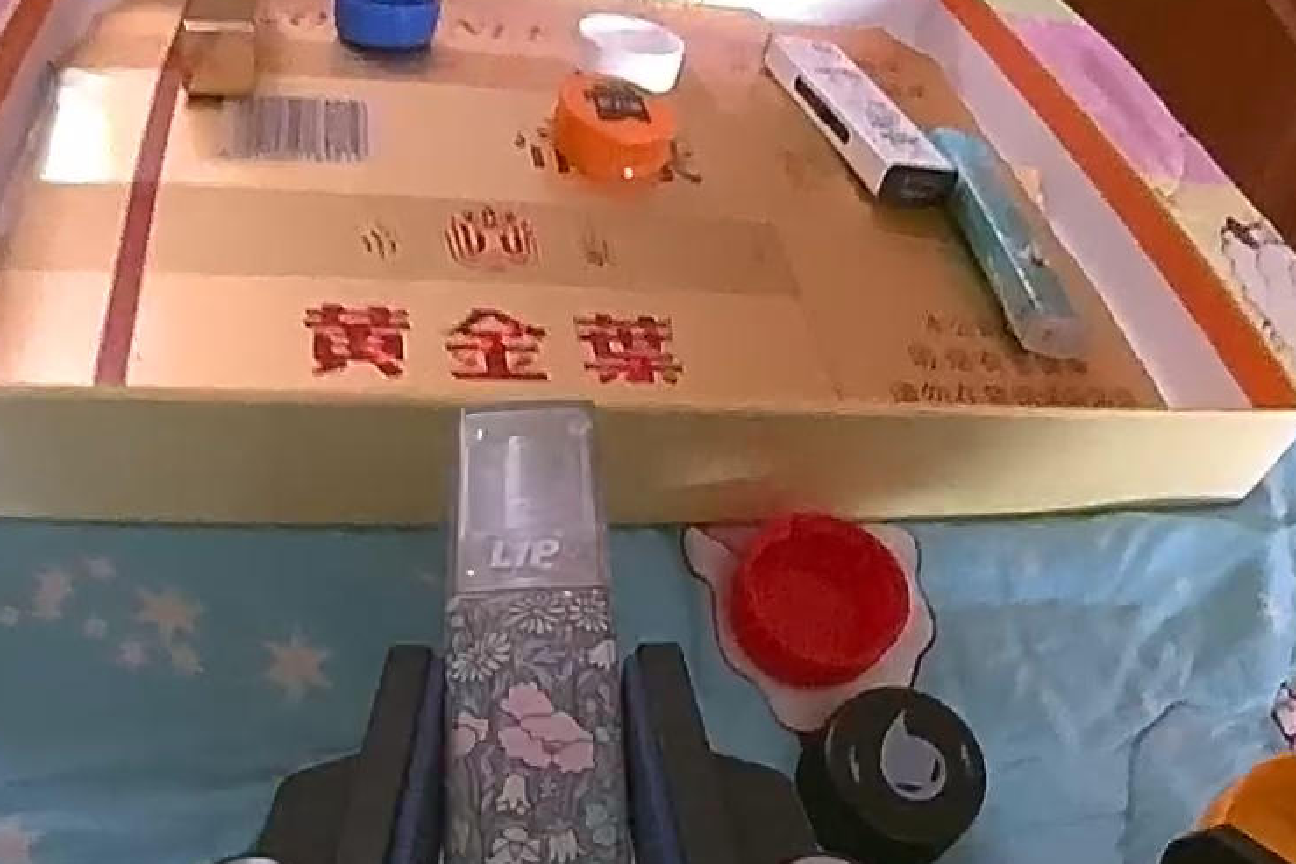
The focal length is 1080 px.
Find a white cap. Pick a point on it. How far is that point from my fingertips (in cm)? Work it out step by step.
Where the fingertips would meet: pixel (540, 680), depth ≈ 13.1 cm
White cap: pixel (628, 51), depth ≈ 28.7 cm
Ahead = object depth - fingertip depth = 28.7 - 13.1 = 15.6 cm
Right of the fingertips ≈ 2.4 cm
Down from the fingertips ≈ -13.1 cm
Total distance = √(ahead² + right² + down²) = √(15.6² + 2.4² + (-13.1)²) = 20.5 cm
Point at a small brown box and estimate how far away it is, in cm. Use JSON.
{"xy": [221, 46], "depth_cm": 24.3}
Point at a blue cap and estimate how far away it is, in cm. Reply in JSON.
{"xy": [390, 14], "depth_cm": 27.8}
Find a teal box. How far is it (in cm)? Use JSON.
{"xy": [1012, 239], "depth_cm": 26.1}
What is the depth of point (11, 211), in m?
0.214
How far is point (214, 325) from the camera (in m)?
0.205
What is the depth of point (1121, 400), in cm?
24.8
